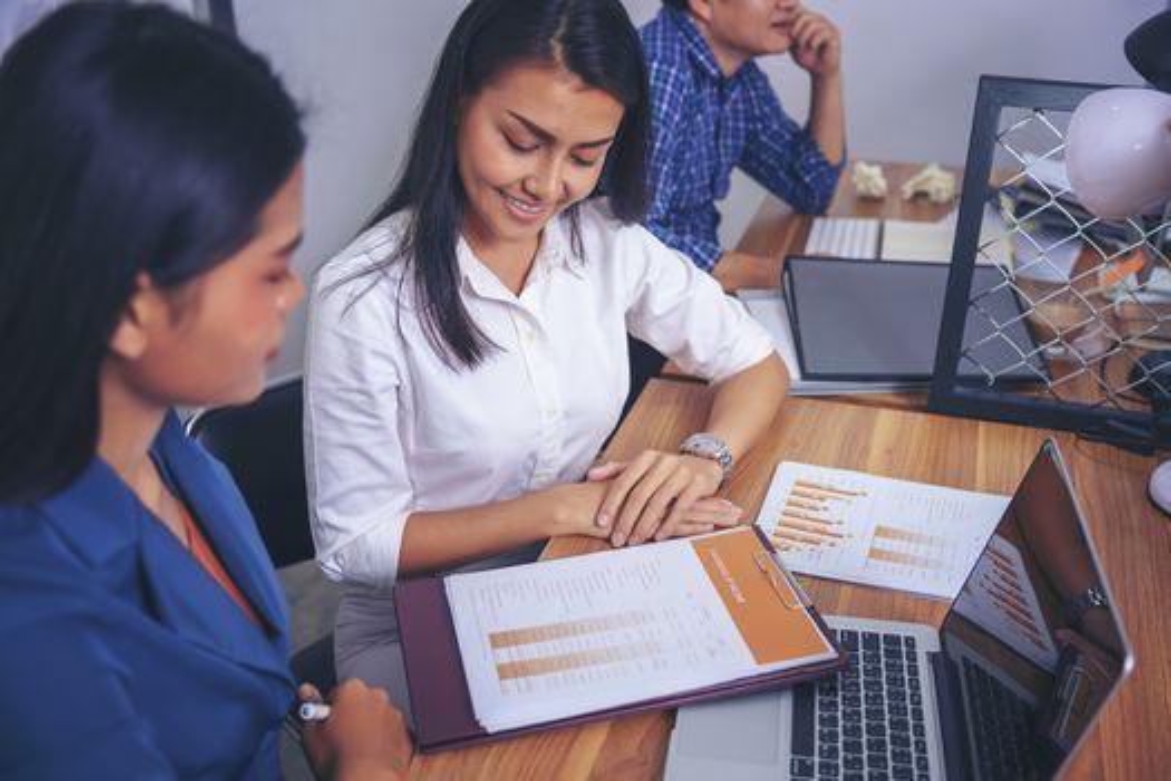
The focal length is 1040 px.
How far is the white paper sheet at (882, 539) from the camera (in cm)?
106.8
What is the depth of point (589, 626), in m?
0.827
